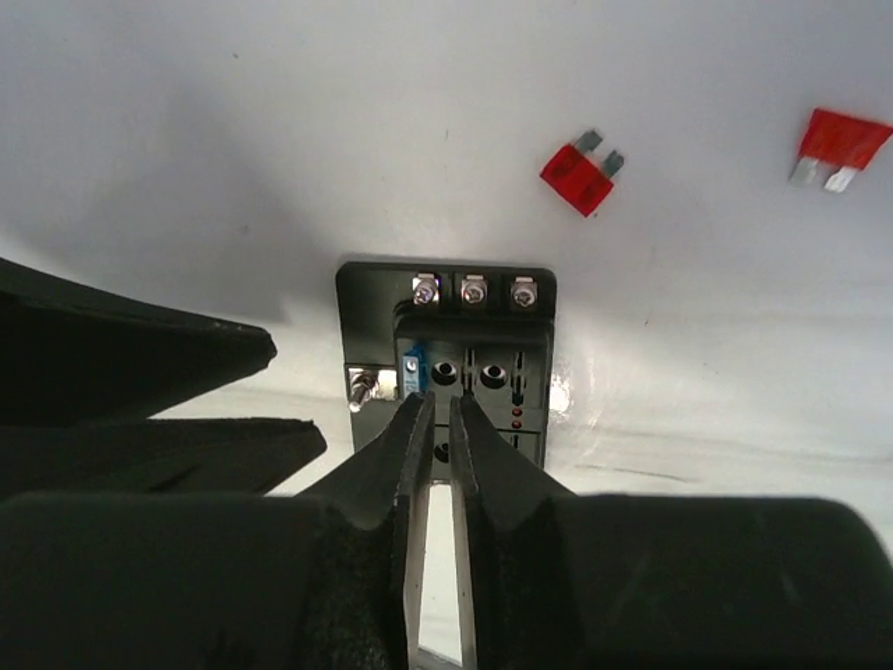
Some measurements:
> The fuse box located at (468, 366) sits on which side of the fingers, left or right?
right
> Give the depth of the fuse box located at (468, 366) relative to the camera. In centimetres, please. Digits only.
16.7
